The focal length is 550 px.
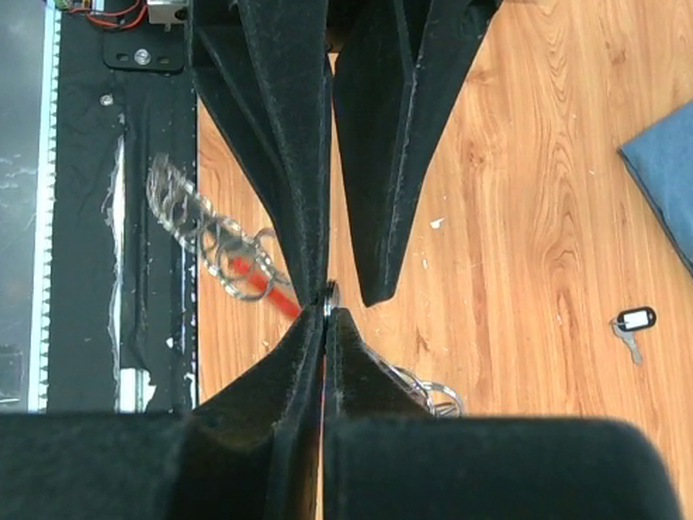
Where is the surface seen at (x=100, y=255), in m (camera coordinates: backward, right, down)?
(-0.466, -0.210, -0.004)

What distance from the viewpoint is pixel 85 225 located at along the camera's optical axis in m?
0.466

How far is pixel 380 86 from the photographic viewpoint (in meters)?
0.132

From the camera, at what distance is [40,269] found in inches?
17.87

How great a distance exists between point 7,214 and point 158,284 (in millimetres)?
135

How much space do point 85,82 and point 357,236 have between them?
428mm

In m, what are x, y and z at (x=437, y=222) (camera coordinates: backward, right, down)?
(-0.538, 0.090, -0.037)

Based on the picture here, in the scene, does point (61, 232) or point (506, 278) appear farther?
point (506, 278)

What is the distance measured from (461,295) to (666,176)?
0.272m

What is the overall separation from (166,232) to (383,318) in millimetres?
210

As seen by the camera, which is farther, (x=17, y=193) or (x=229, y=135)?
(x=17, y=193)

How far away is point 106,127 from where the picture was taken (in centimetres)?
48.0

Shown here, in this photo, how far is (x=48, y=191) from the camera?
1.518 feet

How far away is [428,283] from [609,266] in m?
0.205

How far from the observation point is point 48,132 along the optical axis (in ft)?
1.538

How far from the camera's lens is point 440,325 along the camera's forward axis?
0.525 metres

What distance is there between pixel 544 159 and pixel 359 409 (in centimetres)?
55.1

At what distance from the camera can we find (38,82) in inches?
18.63

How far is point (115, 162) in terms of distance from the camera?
478mm

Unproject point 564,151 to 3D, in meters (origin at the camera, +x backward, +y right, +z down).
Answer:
(-0.581, 0.234, -0.117)

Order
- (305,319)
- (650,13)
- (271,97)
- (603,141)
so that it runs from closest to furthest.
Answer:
(271,97) < (305,319) < (603,141) < (650,13)

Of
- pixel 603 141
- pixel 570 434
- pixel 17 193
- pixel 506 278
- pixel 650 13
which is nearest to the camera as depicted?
pixel 570 434

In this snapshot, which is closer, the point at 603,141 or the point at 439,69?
the point at 439,69
